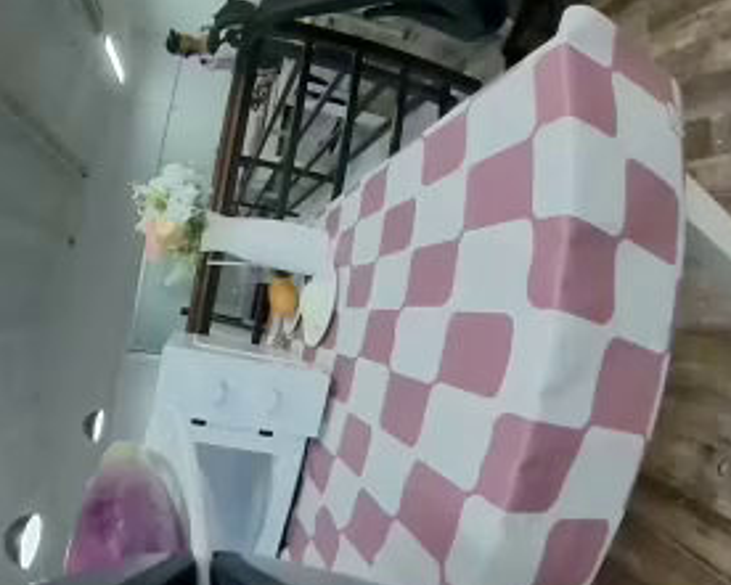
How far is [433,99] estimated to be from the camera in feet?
5.552

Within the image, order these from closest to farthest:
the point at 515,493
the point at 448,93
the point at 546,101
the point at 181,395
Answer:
the point at 515,493 < the point at 546,101 < the point at 181,395 < the point at 448,93

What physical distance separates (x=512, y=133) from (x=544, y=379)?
0.200 metres

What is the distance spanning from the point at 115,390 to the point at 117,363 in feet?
1.212

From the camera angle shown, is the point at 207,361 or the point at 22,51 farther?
the point at 22,51

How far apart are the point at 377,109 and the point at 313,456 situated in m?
2.162

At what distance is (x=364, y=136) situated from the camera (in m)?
2.560

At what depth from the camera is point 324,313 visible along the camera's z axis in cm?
68.2

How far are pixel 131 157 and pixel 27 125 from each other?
1.588 metres

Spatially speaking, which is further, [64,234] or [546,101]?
[64,234]

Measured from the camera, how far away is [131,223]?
4.056 m

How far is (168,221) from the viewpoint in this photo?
62.3 centimetres

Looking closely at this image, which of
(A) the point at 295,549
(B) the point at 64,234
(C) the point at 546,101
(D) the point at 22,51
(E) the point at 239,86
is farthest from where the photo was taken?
(B) the point at 64,234

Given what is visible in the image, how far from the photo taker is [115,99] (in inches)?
152.51

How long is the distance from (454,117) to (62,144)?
403.2 cm

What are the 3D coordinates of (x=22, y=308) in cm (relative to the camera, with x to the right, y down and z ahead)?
(-297.6, 3.0, 268.4)

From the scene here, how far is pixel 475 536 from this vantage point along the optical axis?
27.5 centimetres

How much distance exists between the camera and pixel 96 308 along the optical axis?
3.858 metres

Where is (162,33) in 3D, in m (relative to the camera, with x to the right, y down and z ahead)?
(-2.085, -3.178, 4.015)

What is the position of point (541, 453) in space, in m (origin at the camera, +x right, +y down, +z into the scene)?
(0.125, 0.103, 0.269)

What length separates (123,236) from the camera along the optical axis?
158.05 inches

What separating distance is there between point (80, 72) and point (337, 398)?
434.6 cm

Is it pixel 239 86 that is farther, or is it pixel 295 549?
pixel 239 86
